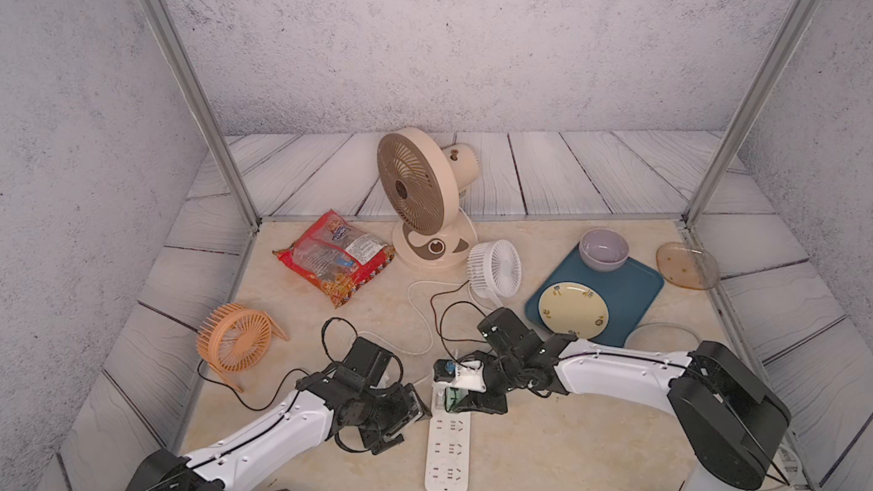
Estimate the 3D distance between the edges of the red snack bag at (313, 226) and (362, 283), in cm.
21.8
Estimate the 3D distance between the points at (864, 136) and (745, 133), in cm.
30.2
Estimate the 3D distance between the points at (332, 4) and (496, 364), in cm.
72.4
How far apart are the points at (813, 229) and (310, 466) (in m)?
1.025
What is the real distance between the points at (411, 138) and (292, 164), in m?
0.380
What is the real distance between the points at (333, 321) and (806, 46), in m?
1.003
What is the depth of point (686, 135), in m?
1.089
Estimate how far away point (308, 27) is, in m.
0.901
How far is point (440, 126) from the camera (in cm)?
106.8
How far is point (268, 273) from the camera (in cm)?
112.4
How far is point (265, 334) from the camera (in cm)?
94.5
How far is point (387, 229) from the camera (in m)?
1.207
